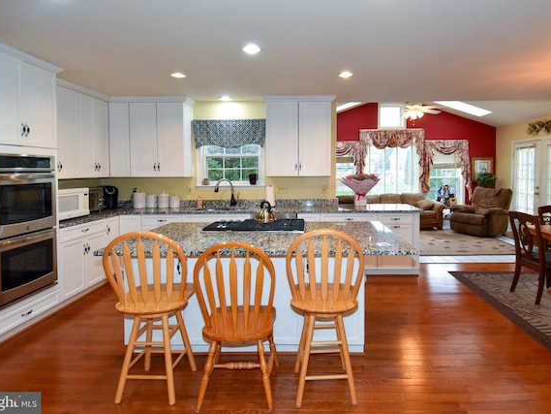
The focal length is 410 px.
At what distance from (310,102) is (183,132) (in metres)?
1.68

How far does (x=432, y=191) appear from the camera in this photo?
10.5m

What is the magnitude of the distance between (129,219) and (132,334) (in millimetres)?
2929

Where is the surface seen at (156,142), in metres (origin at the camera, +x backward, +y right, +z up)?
(-5.38, -1.54, 0.84)

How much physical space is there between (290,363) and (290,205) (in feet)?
10.4

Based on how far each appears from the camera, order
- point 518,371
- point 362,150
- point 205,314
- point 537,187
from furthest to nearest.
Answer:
point 362,150
point 537,187
point 518,371
point 205,314

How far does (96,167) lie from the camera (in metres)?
5.06

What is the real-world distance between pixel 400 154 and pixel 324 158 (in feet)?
18.7

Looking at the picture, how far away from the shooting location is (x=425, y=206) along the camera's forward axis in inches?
369

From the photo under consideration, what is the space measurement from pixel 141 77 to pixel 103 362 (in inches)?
109

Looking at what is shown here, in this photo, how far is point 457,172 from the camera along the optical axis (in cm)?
1031

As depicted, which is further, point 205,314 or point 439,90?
point 439,90

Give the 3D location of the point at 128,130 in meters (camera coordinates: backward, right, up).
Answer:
(-5.38, -1.90, 0.99)

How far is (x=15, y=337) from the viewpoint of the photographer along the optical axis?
3.29m

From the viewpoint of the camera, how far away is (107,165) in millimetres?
5333

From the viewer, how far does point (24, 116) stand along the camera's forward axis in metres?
3.37

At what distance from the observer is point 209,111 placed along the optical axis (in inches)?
226

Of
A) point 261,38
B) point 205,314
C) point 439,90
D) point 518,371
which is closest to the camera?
point 205,314

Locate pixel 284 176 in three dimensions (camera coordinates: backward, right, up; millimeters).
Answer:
(-5632, 120, 409)

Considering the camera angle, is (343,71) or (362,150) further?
(362,150)

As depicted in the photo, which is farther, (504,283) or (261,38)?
(504,283)

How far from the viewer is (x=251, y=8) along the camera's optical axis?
8.36ft

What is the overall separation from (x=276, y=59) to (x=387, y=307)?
2500 mm
